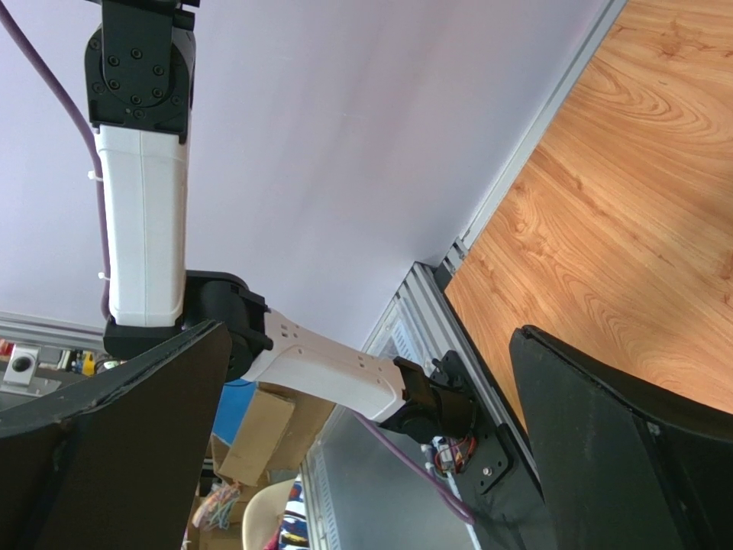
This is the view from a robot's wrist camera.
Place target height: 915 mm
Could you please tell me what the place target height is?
915 mm
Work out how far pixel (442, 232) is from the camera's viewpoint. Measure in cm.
87.1 cm
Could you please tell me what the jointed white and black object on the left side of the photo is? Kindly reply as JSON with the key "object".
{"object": "robot arm"}
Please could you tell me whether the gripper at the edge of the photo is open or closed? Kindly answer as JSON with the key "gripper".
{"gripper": "open"}
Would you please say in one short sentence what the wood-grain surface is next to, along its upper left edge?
The wood-grain surface is next to a pale, plain wall panel.
